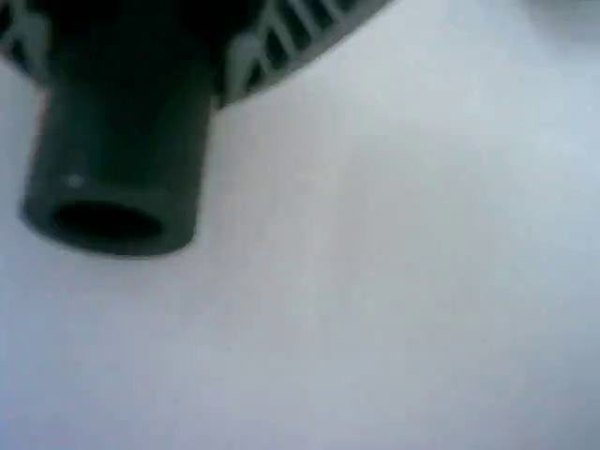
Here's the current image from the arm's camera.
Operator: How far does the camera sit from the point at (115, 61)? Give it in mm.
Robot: 62 millimetres from the camera.
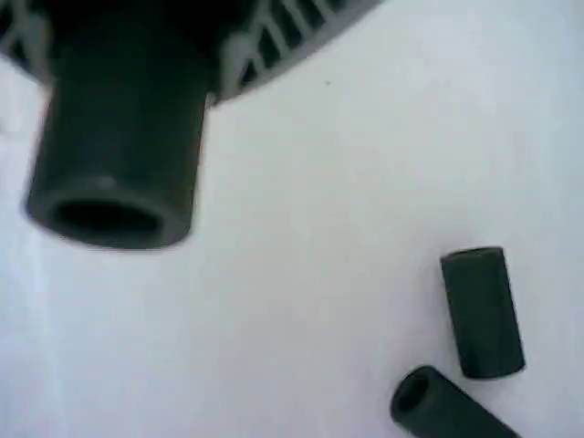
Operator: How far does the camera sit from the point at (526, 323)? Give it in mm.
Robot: 216 millimetres from the camera.
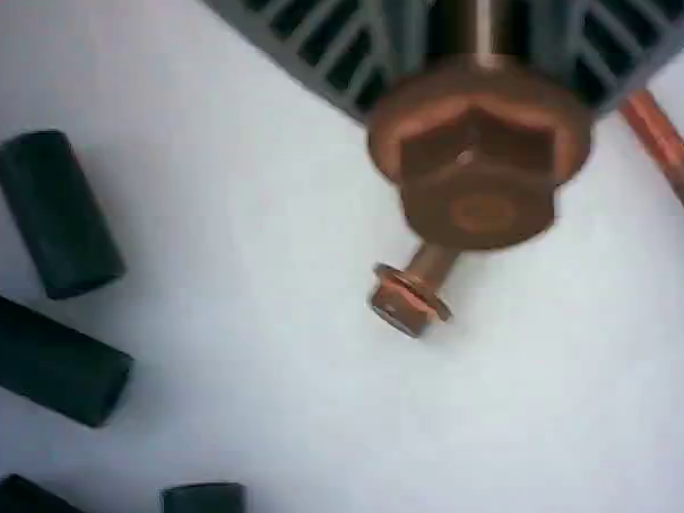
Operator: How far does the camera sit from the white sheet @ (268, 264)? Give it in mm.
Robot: 277 millimetres from the camera.
